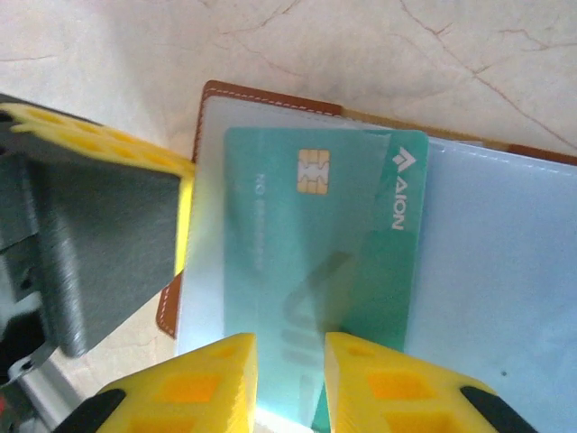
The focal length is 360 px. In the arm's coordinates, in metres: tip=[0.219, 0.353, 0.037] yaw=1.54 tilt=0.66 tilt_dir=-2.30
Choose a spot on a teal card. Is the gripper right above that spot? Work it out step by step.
Teal card: at (270, 225)
Spot straight below the gripper: (300, 343)
Offset right in the picture ≈ -0.008 m
Offset up in the picture ≈ 0.032 m
Picture right, in the arm's axes = (cos(yaw), sin(yaw)) = (cos(1.54), sin(1.54)) = (0.031, 1.000)
Picture up, in the arm's axes = (-sin(yaw), cos(yaw)) = (-1.000, 0.031)
Move = offset right × picture right + offset up × picture up = -0.008 × (0.031, 1.000) + 0.032 × (-1.000, 0.031) = (-0.032, -0.007) m
Target = tip + move = (0.219, 0.353) + (-0.032, -0.007) = (0.187, 0.346) m
Distance to move = √((-0.032)² + (-0.007)²) = 0.033 m
Lined up (within 0.02 m)? 0.033 ≥ 0.02, so no
